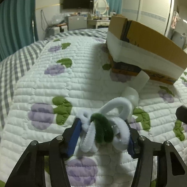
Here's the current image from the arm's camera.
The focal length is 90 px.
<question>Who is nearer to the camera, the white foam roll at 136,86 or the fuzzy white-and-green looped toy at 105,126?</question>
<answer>That's the fuzzy white-and-green looped toy.</answer>
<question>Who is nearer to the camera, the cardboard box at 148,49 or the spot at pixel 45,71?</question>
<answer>That's the cardboard box at 148,49.</answer>
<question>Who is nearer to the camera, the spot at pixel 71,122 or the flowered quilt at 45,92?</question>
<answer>That's the spot at pixel 71,122.</answer>
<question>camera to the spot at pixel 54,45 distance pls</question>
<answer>Estimated at 24.1 cm.</answer>
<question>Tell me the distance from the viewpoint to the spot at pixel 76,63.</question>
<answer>I'd estimate 18.8 cm.</answer>
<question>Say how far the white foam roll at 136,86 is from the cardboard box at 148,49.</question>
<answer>The distance is about 7.2 cm.</answer>
